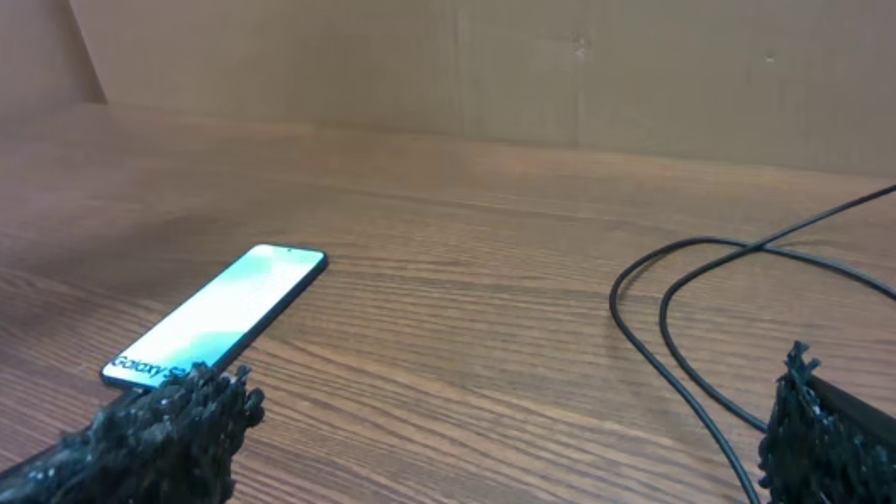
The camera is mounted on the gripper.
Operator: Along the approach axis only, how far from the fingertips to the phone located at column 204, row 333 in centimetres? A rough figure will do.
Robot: approx. 23cm
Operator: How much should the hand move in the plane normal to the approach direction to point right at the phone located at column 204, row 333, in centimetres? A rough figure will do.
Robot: 21cm to the left, 17cm down
